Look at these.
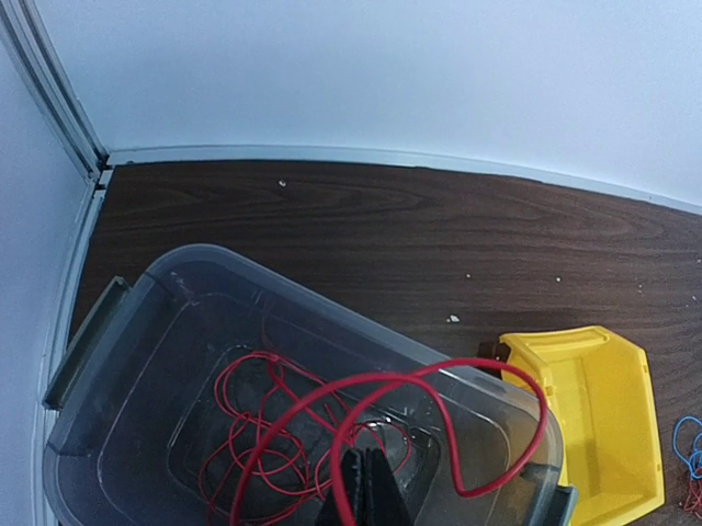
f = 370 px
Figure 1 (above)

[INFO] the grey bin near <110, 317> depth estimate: 17.8 centimeters
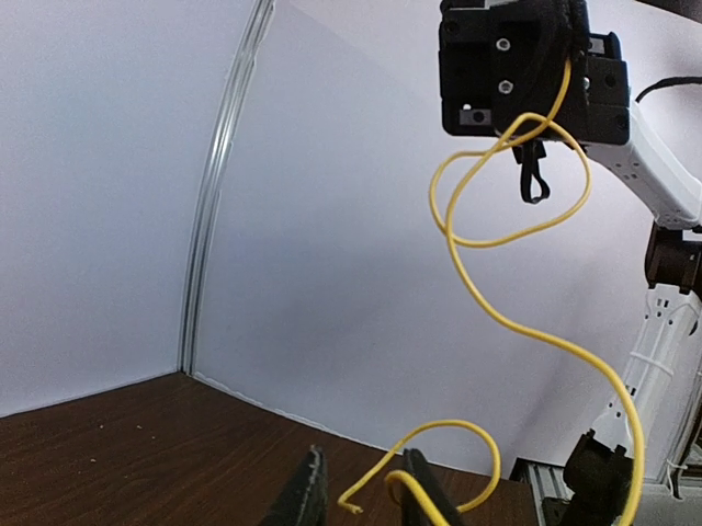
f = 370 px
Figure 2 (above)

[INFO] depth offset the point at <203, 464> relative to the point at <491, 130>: 24.4 centimeters
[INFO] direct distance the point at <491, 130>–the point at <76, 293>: 61.6 centimeters
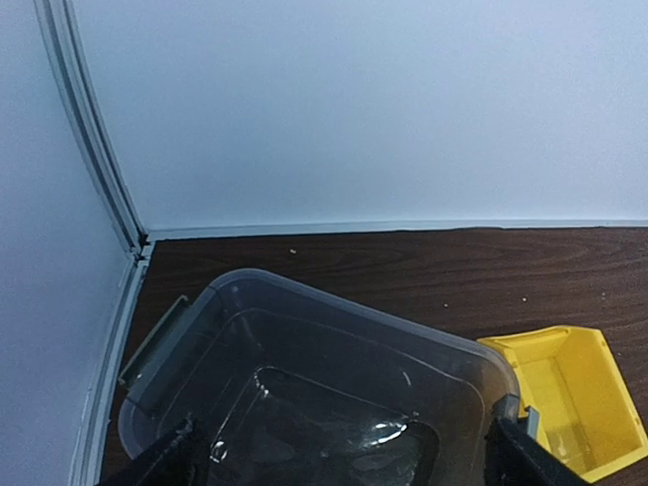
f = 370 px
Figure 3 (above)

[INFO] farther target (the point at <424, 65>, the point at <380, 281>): The point at <380, 281>
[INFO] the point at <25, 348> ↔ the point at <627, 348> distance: 70.0 centimeters
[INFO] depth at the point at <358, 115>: 42.6 centimeters
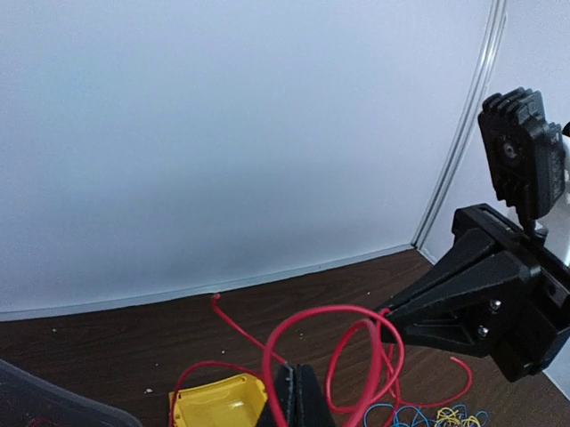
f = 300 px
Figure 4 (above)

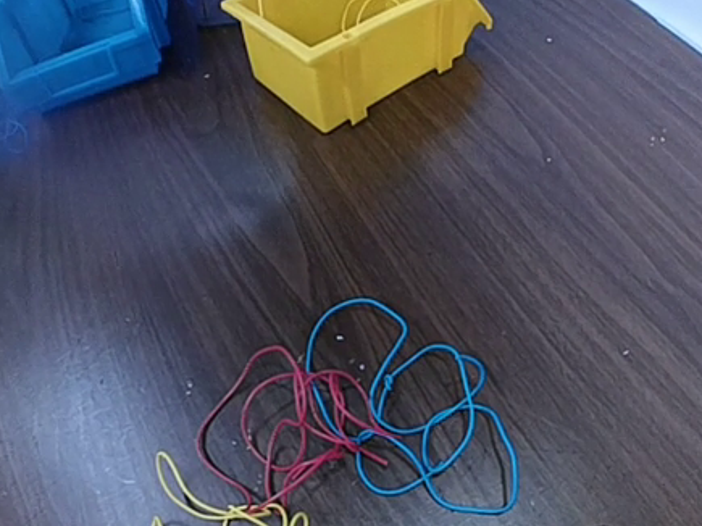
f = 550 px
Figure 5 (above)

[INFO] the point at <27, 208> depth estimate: 39.4 centimeters
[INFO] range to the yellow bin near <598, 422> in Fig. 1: 28.8 centimeters
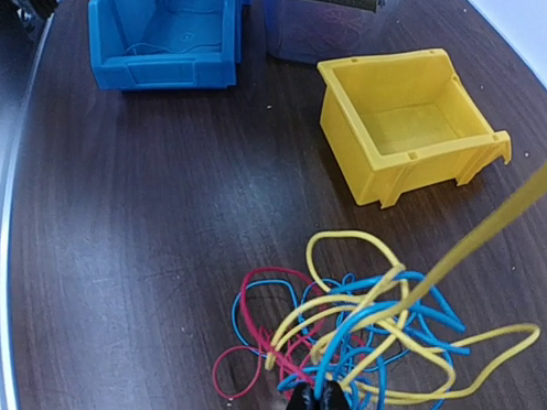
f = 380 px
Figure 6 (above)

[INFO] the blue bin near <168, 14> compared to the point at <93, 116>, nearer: The point at <93, 116>
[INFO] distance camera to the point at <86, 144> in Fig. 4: 34.4 centimeters
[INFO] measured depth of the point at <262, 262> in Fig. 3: 47.4 centimeters
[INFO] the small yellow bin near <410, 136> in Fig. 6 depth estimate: 36.7 centimeters
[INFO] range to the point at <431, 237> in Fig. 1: 36.1 centimeters
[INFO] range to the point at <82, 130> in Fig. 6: 36.8 centimeters
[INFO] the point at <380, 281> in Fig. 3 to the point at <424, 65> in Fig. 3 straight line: 26.5 centimeters
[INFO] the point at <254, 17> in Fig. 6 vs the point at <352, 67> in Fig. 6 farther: The point at <254, 17> in Fig. 6
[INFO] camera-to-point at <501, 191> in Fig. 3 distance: 51.3 centimeters
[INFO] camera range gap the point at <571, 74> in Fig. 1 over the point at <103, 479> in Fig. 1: 15.1 centimeters
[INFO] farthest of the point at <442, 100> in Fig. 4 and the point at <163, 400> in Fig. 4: The point at <442, 100> in Fig. 4
